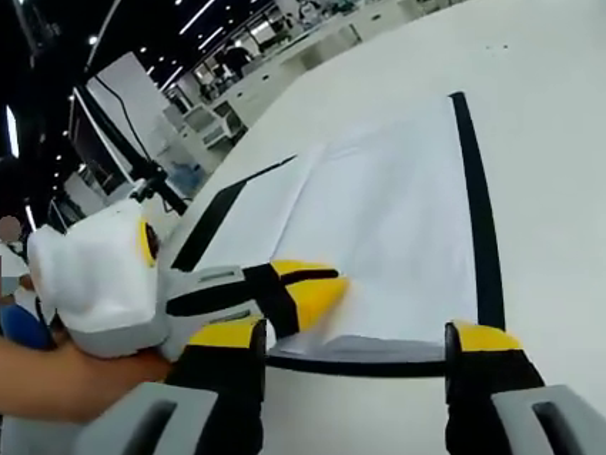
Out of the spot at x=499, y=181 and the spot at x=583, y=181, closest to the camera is the spot at x=583, y=181.
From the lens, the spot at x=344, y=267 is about 0.22 metres away.
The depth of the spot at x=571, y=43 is 0.22 metres.
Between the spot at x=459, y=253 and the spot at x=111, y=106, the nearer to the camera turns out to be the spot at x=459, y=253.
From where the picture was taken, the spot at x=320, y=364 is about 0.19 metres away.
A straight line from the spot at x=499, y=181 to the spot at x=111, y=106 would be 4.81 metres long.
